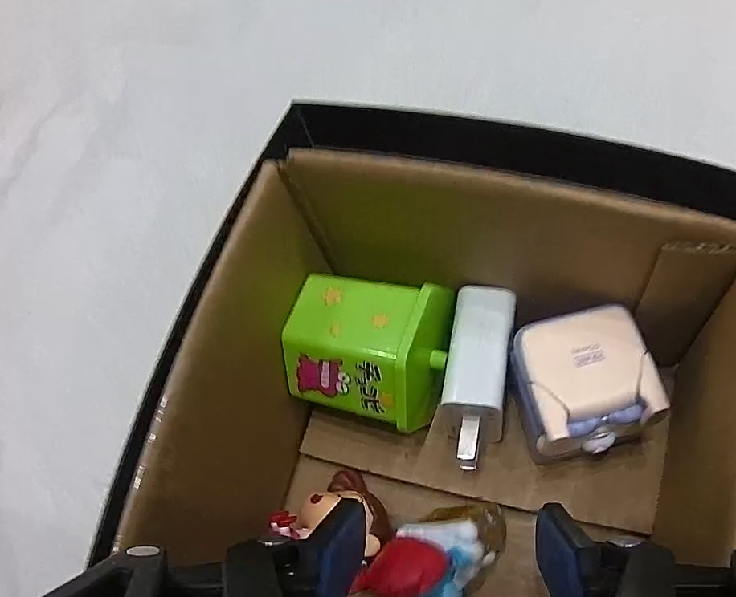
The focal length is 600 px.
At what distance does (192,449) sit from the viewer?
6.67 inches

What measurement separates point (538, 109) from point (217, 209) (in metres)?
0.18

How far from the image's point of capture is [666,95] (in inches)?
11.84

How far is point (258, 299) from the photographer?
0.19m

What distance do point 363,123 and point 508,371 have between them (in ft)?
0.49

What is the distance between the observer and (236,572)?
83 mm

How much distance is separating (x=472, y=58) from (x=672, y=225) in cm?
22.9

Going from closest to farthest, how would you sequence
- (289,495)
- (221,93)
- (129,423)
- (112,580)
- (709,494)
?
(112,580), (709,494), (289,495), (129,423), (221,93)

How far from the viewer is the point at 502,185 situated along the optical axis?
0.548 ft

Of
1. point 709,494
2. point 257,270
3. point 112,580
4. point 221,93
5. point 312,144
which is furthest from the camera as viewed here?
point 221,93

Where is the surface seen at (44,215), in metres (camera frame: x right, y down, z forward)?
(-0.224, -0.062, 0.369)

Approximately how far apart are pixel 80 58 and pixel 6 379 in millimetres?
297

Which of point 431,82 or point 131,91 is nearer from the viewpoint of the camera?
point 431,82

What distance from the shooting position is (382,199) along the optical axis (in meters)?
0.19

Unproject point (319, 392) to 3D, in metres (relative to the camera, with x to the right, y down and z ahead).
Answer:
(-0.017, 0.033, 0.210)

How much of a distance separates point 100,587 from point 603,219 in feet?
0.50

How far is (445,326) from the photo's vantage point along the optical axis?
8.26 inches

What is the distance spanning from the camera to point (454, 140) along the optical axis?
27.8 centimetres

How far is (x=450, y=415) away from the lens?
0.20m

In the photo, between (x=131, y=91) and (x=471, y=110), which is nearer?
(x=471, y=110)

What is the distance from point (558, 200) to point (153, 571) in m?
0.14

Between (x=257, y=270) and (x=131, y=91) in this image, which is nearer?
(x=257, y=270)

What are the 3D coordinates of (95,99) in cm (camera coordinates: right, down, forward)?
(-21.5, -15.9, 41.6)
